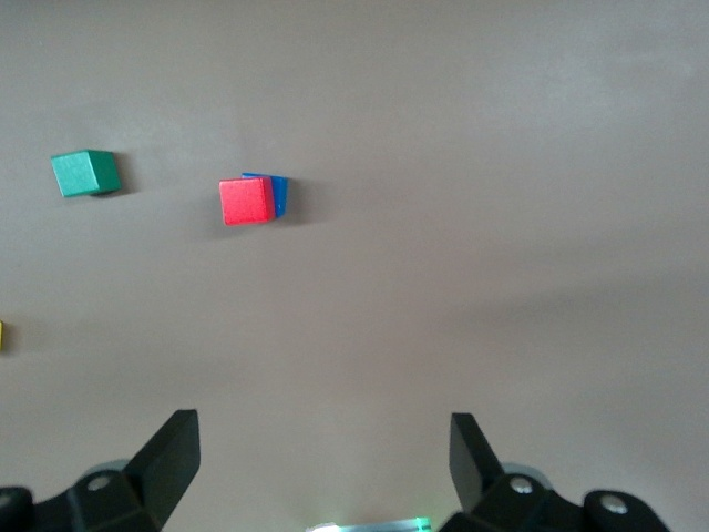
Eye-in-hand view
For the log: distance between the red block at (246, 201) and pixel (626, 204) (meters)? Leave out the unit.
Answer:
0.488
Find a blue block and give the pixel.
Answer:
(279, 194)
